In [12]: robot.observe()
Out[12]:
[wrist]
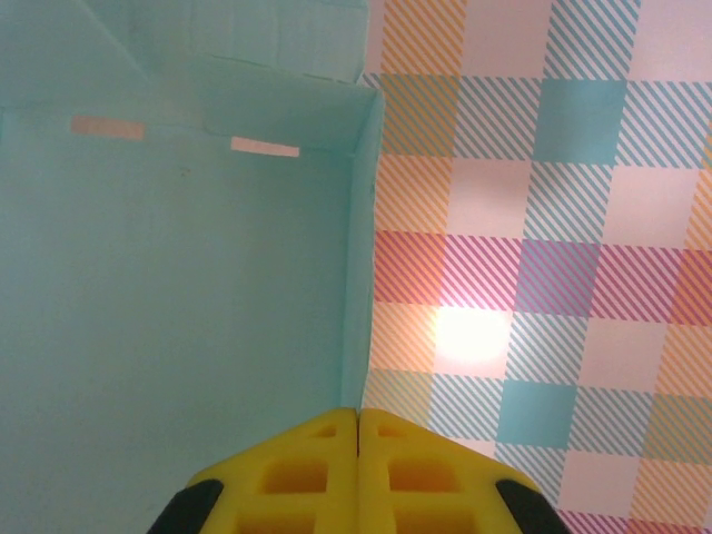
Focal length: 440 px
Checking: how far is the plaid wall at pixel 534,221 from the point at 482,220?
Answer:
About 0.059 m.
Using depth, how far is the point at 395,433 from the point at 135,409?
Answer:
About 0.077 m.
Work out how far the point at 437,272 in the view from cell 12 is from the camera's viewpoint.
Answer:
About 0.523 m.
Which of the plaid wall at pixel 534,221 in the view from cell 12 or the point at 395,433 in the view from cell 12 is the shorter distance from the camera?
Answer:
The point at 395,433 in the view from cell 12.
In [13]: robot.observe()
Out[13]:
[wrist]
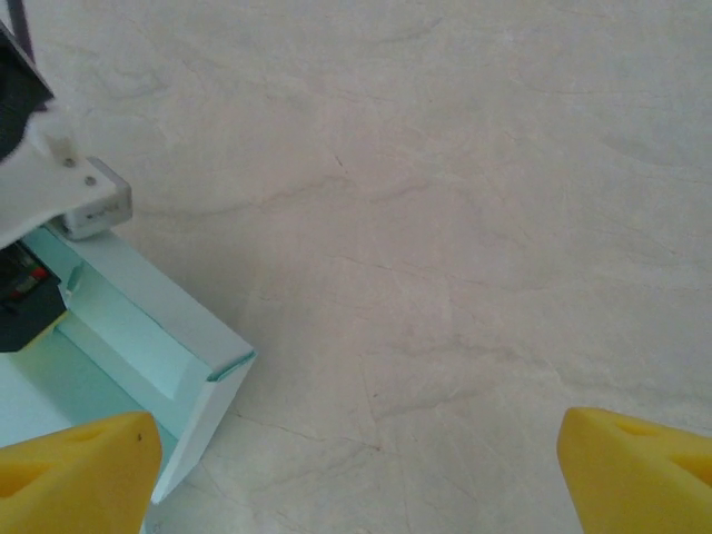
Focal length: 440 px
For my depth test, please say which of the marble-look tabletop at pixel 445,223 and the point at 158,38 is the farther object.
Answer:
The point at 158,38.
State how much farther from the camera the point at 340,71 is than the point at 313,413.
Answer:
About 0.067 m.
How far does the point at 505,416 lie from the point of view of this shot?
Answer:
About 0.254 m.
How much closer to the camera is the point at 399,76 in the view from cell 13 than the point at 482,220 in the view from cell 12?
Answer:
0.172 m.
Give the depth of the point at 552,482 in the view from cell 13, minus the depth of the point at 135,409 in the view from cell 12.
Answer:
0.123 m.
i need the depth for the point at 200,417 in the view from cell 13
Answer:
About 0.235 m.
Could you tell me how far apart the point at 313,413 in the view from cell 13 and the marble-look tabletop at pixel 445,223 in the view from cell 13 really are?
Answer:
About 0.152 m.
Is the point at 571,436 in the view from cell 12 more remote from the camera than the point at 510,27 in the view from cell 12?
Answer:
Yes.
